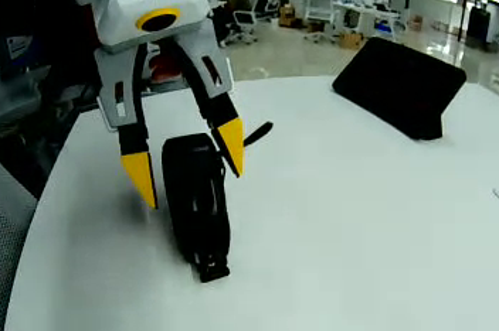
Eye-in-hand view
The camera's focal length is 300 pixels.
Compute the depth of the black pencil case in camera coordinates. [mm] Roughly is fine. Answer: Roughly 220 millimetres.
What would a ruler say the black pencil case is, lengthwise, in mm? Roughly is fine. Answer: Roughly 114 millimetres.
